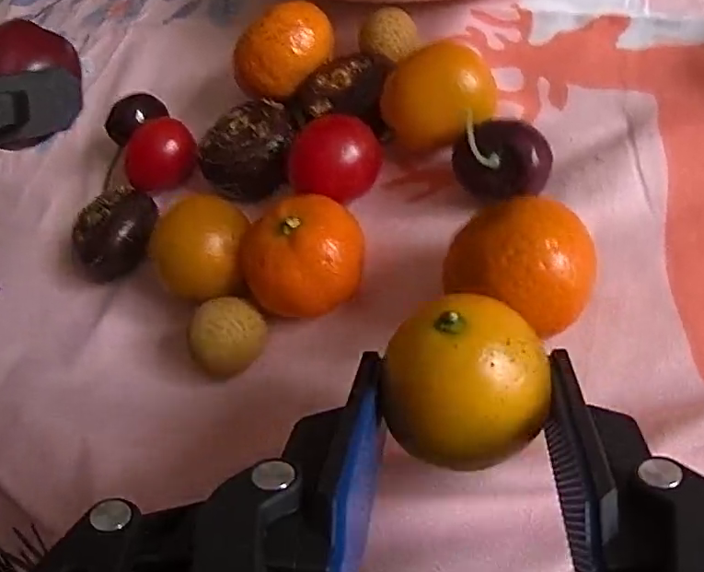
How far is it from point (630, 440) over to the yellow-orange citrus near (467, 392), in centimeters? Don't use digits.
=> Three centimetres.
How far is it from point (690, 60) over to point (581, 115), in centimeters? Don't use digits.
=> Five centimetres.
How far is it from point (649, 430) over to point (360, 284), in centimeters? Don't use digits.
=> Ten centimetres.
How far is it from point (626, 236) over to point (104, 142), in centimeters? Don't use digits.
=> Twenty-five centimetres.
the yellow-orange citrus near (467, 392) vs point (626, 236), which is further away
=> Point (626, 236).
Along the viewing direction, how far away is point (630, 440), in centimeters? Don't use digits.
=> Eight centimetres.
